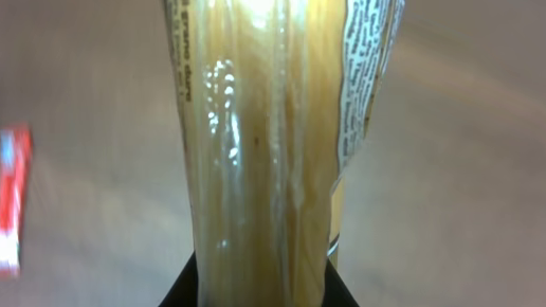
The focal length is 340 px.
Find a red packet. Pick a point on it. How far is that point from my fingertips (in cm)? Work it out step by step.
Where the fingertips would meet: at (266, 258), depth ≈ 9.5 cm
Red packet: at (2, 264), depth ≈ 38.8 cm
Ahead = object depth − fingertip depth = 38.8 − 9.5 = 29.3 cm
Right of the fingertips ≈ -30.1 cm
Down from the fingertips ≈ 11.6 cm
Straight-line distance = √(ahead² + right² + down²) = √(29.3² + (-30.1)² + 11.6²) = 43.6 cm
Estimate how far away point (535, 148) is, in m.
0.50
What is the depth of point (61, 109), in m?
0.45
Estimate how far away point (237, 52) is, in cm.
5.8
